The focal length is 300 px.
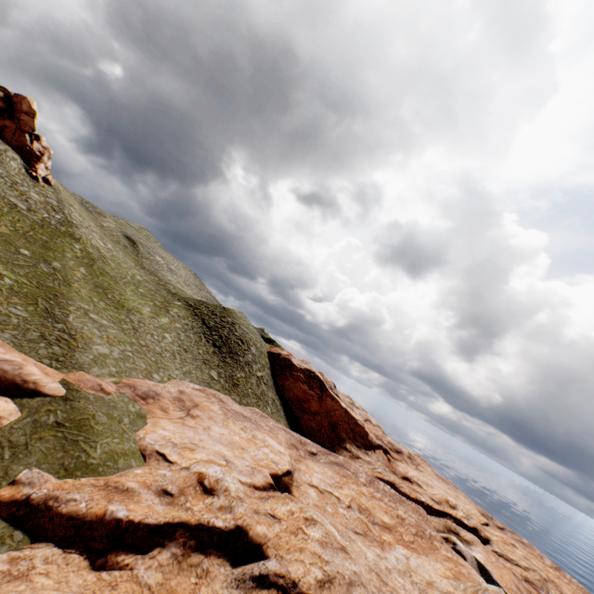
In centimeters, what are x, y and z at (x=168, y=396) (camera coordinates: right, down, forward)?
(-1168, 907, 2698)

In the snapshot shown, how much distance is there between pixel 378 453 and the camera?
51875 mm

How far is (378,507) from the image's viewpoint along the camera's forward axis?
30656 millimetres

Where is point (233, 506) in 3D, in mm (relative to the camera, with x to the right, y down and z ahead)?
(-3726, 12266, 17406)

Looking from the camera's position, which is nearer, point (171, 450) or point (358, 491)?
point (171, 450)

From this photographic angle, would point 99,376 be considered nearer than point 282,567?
No

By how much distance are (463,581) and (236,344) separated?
1409 inches

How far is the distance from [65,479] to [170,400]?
37.2ft

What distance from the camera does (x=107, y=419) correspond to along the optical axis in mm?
20266

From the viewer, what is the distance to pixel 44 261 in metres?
30.5

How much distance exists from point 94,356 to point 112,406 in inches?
211

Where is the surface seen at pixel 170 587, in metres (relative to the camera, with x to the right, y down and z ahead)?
(-5.61, 12.83, 13.14)

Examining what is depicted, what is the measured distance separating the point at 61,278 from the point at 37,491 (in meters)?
22.6

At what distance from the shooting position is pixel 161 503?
16.3 metres

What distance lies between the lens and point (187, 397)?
94.5 ft

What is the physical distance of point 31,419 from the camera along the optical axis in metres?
17.1

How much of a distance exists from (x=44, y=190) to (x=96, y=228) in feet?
36.1

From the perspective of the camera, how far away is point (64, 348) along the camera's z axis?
23.0 metres

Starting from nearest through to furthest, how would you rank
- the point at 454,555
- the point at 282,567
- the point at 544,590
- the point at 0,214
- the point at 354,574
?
the point at 282,567 < the point at 354,574 < the point at 454,555 < the point at 0,214 < the point at 544,590

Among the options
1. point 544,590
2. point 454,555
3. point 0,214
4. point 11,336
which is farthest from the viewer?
point 544,590

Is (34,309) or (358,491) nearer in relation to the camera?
(34,309)

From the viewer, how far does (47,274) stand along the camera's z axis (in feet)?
95.8

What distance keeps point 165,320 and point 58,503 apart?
91.4 feet
